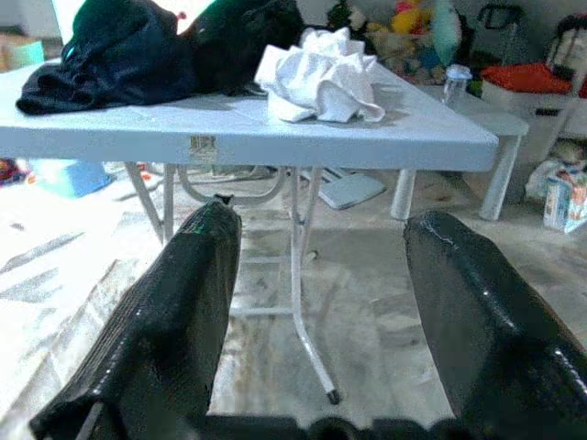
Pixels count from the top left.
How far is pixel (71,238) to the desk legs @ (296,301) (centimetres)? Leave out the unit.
96.0

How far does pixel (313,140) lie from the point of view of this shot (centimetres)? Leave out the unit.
45.7

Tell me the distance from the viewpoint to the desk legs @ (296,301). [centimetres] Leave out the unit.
99.4

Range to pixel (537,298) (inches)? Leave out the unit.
2.5

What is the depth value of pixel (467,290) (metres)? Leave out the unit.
0.067

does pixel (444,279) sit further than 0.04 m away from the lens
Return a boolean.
True

